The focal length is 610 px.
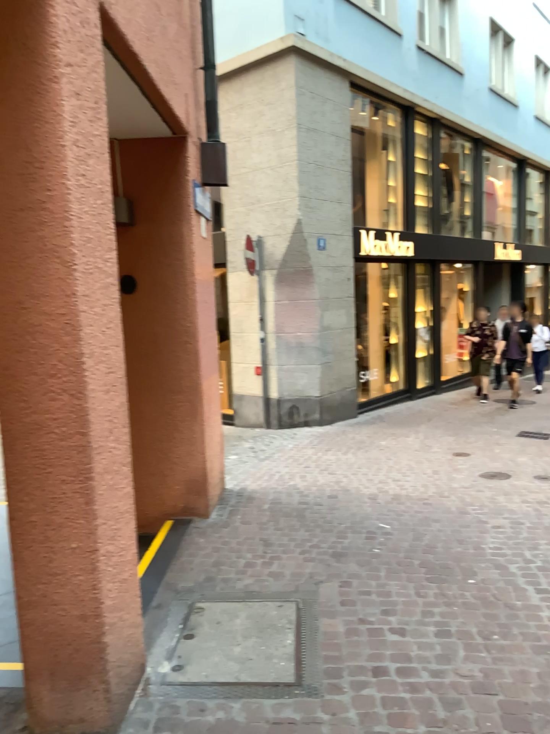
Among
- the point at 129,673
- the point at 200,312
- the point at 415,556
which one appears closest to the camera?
the point at 129,673

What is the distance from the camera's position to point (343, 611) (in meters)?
3.01

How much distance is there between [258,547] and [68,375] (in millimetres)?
2301

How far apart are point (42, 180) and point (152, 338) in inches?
97.4

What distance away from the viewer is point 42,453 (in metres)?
1.99

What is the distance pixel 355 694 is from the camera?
234 centimetres

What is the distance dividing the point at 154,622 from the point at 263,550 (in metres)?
1.03

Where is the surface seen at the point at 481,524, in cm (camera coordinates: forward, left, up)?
(423, -144, -115)

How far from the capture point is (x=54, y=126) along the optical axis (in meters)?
1.87

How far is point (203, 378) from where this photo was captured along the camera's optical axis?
4711 millimetres

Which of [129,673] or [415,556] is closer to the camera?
[129,673]

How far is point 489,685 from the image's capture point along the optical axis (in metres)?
2.36

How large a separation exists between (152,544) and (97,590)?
172 cm

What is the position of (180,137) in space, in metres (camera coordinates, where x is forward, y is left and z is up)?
(4.16, 0.64, 1.51)

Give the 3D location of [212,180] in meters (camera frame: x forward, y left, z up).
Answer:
(4.78, 0.48, 1.39)

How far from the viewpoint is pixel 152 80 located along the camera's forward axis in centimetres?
294

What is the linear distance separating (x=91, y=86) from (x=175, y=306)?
8.60 ft

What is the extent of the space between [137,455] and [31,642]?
92.0 inches

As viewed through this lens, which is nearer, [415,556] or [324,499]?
[415,556]

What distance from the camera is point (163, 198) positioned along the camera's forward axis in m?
4.27

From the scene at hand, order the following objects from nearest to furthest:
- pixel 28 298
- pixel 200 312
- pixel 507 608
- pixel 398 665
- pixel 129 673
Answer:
pixel 28 298, pixel 129 673, pixel 398 665, pixel 507 608, pixel 200 312

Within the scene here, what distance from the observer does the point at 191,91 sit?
446cm
